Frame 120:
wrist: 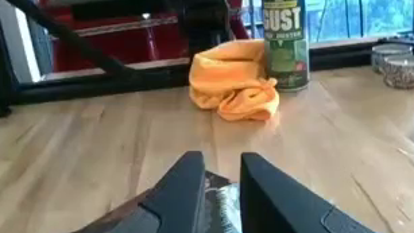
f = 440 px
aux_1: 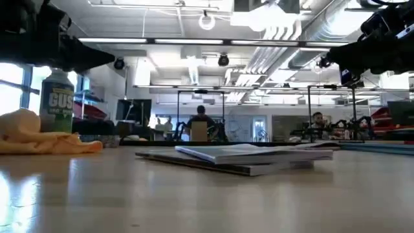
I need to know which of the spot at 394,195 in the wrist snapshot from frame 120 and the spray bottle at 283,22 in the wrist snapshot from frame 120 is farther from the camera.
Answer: The spray bottle at 283,22 in the wrist snapshot from frame 120
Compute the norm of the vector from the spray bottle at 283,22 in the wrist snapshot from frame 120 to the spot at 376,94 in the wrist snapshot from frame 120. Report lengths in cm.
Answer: Around 16.9 cm
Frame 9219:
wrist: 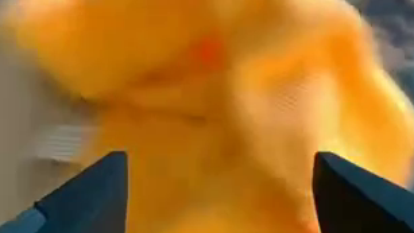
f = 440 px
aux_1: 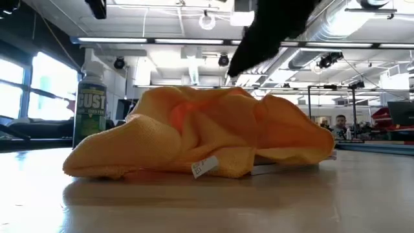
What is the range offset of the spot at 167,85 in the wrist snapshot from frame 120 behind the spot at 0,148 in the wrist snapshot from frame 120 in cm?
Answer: Around 16.7 cm
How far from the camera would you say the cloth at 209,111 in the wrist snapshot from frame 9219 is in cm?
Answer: Around 17.7 cm
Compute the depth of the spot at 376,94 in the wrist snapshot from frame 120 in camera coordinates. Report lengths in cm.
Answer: Around 63.2 cm
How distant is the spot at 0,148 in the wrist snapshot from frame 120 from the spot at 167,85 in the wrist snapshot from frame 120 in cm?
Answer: Around 29.2 cm
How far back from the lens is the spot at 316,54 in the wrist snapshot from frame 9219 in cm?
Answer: Around 16.8 cm
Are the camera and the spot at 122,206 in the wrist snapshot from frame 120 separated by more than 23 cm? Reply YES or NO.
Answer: YES
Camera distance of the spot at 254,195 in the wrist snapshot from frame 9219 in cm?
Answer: Around 15.8 cm
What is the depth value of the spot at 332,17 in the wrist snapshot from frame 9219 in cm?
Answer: Around 16.7 cm
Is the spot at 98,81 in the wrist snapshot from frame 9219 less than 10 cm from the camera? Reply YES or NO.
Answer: NO
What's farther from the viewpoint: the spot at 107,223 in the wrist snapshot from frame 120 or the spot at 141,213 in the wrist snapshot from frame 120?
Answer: The spot at 107,223 in the wrist snapshot from frame 120
